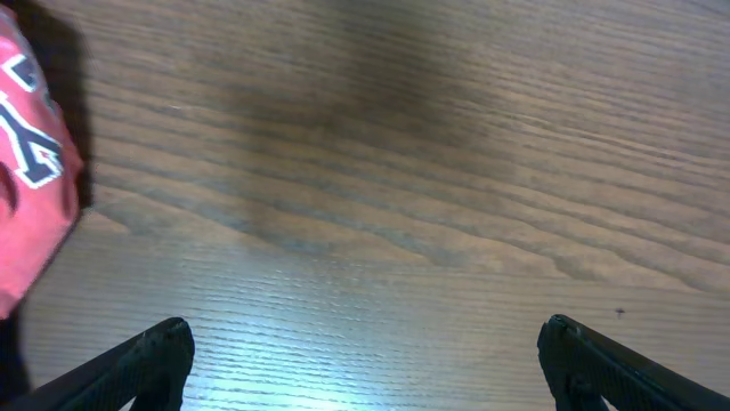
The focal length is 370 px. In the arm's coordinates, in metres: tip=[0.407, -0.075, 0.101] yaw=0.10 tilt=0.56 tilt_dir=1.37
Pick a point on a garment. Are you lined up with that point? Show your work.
Garment: pixel (39, 155)
Spot straight below the gripper: (330, 282)
Gap right in the picture ≈ -0.128 m
Gap up in the picture ≈ 0.058 m
Picture right, in the arm's axes = (cos(yaw), sin(yaw)) = (cos(0.10), sin(0.10)) = (0.995, 0.100)
Picture up, in the arm's axes = (-sin(yaw), cos(yaw)) = (-0.100, 0.995)
Move = gap right · picture right + gap up · picture up = -0.128 · (0.995, 0.100) + 0.058 · (-0.100, 0.995) = (-0.133, 0.045) m
Goal = tip + move = (0.407, -0.075) + (-0.133, 0.045) = (0.274, -0.030) m
Distance to move = √((-0.133)² + 0.045²) = 0.140 m
Lined up (within 0.02 m)? 0.140 ≥ 0.02, so no
